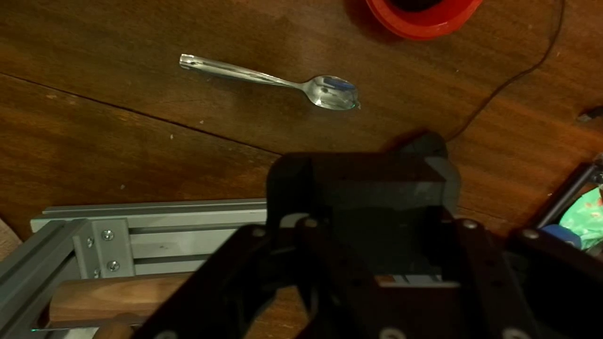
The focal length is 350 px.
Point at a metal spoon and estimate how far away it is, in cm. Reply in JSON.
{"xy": [332, 92], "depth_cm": 41.3}
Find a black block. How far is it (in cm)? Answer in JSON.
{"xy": [372, 174], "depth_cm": 14.9}
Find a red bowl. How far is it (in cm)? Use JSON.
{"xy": [424, 29], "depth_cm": 37.6}
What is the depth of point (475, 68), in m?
0.451
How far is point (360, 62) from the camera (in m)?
0.424
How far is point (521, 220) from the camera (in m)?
0.541
